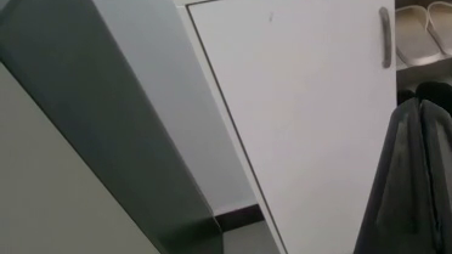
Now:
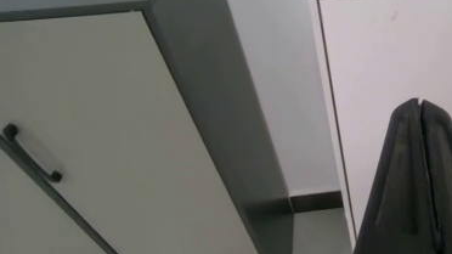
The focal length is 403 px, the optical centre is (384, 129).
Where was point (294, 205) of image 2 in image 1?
[222, 224]
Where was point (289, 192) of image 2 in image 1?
[213, 211]
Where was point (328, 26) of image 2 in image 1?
[204, 33]
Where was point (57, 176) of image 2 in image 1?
out of view
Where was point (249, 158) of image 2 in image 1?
[156, 182]
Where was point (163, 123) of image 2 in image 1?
[38, 157]
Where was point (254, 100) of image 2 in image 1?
[154, 121]
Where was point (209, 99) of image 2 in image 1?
[93, 125]
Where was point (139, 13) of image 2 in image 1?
out of view
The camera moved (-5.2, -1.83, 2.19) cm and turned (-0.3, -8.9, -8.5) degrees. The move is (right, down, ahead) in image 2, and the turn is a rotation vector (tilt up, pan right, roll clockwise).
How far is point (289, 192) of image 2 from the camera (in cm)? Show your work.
In image 1: (213, 211)
Lens distortion: small
Corrected for the turn = (213, 211) rotated by (0.3, 8.9, 8.5) degrees = (273, 184)
Parallax in x = 273 - 289 = -16 px
Pixels from centre = 273 - 384 = -111 px
Depth = (focal length × move right - pixels from centre × move ahead) / parallax = (403 × (-5.2) - (-111) × 2.19) / (-16) = (-2095.6 - (-243.09)) / (-16) = -1852.51 / (-16) = 115.8 cm
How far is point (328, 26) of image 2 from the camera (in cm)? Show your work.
In image 1: (204, 33)
Lens distortion: small
Corrected for the turn = (204, 33) rotated by (0.3, 8.9, 8.5) degrees = (289, 16)
Parallax in x = 289 - 328 = -39 px
Pixels from centre = 289 - 384 = -95 px
Depth = (focal length × move right - pixels from centre × move ahead) / parallax = (403 × (-5.2) - (-95) × 2.19) / (-39) = (-2095.6 - (-208.05)) / (-39) = -1887.55 / (-39) = 48.4 cm
